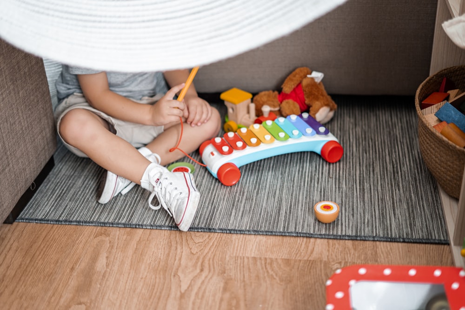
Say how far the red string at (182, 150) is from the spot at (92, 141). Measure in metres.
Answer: Around 0.226 m, point to point.
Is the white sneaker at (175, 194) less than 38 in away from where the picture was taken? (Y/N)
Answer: N
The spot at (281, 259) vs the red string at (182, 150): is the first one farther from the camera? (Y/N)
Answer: N
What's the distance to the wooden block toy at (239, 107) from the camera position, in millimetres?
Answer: 1679 mm, roughly.
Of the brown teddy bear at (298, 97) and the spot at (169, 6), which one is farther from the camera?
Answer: The brown teddy bear at (298, 97), it's more distant.
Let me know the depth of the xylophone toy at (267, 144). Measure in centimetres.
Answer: The depth is 154.9 cm.
